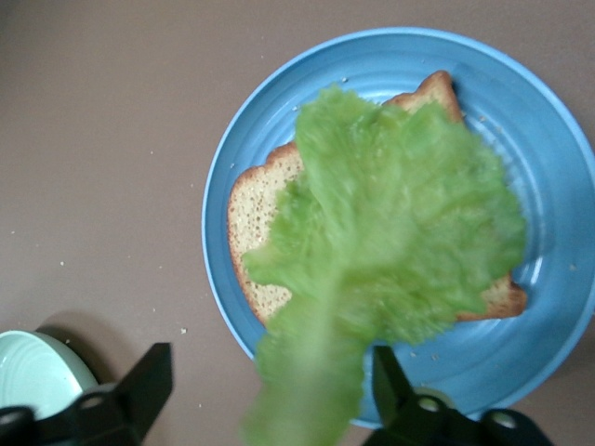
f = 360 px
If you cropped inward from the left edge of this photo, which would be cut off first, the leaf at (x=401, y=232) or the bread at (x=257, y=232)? the bread
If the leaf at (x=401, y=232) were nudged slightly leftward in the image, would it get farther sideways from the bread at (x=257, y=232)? no
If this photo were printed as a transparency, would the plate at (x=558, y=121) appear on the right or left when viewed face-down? left
